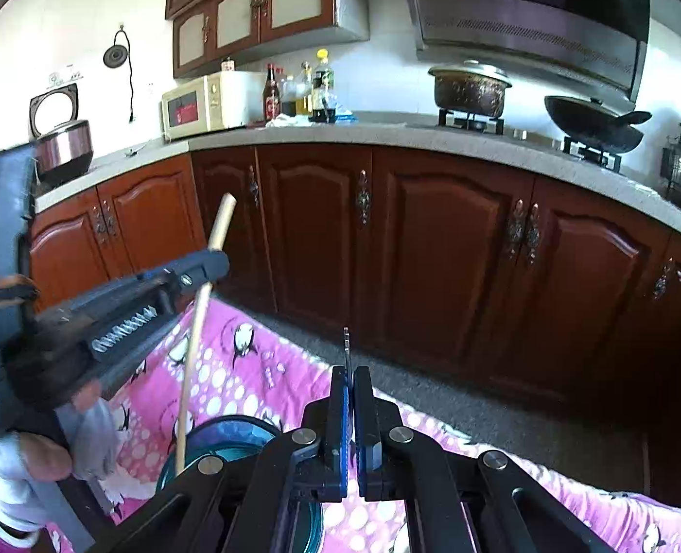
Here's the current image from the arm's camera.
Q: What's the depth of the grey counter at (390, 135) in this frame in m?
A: 0.649
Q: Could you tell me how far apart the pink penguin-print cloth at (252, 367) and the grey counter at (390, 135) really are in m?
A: 0.584
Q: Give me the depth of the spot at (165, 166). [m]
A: 0.962
